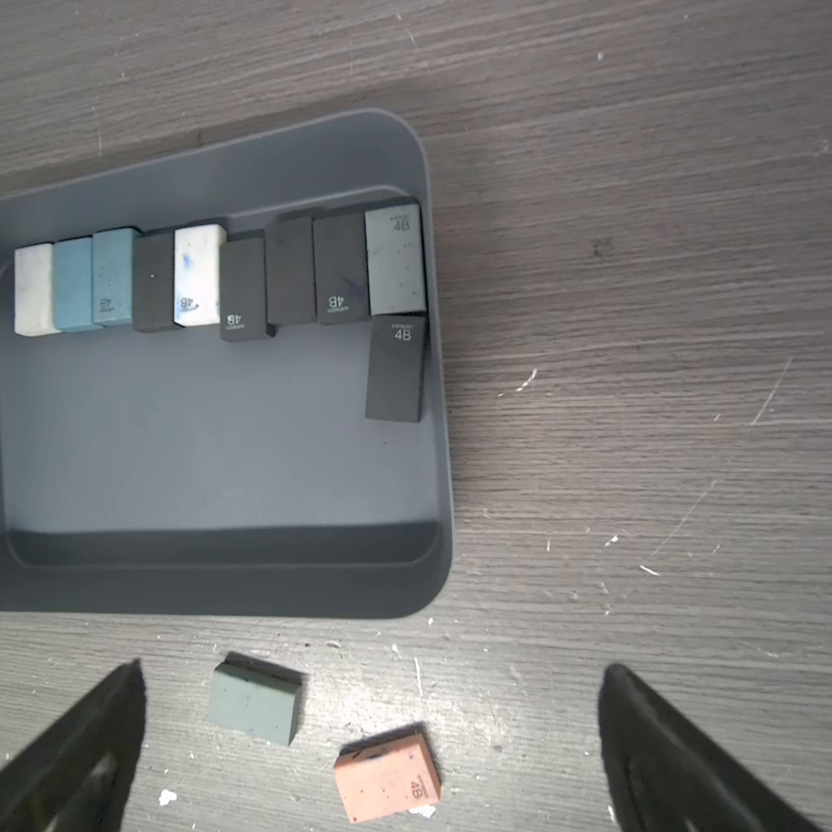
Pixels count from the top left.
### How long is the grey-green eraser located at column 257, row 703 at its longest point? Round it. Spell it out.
Five centimetres

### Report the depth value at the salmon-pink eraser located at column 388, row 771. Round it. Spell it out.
Twenty-one centimetres

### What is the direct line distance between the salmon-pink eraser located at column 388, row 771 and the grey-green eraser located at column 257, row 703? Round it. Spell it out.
Seven centimetres

